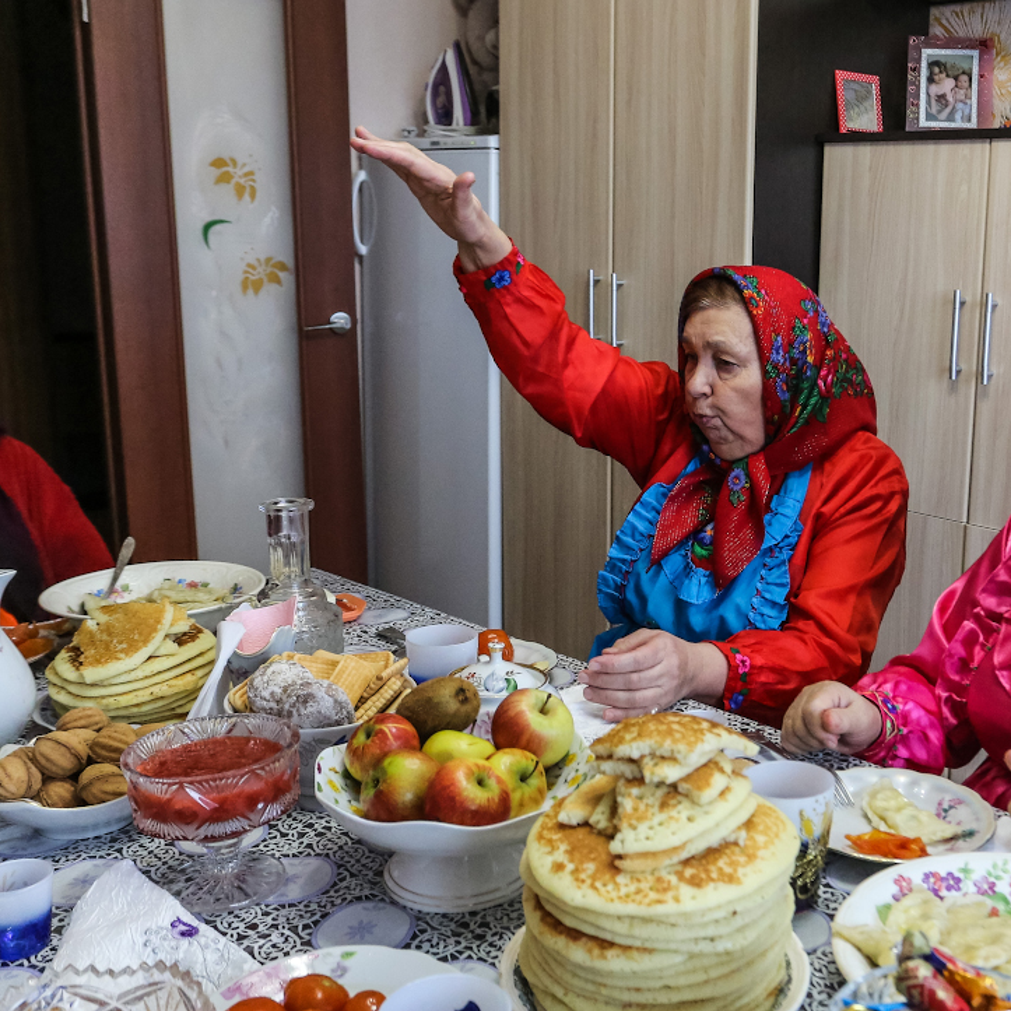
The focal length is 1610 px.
- the red neck scarf at 793,424 breadth: 0.2 meters
- which bigger the red neck scarf at 793,424 vs the fruit bowl on pedestal at 442,846: The red neck scarf
- the fruit bowl on pedestal at 442,846–the red neck scarf at 793,424 distance: 1.0 meters
- the red neck scarf at 793,424 vs the fruit bowl on pedestal at 442,846 farther: The red neck scarf
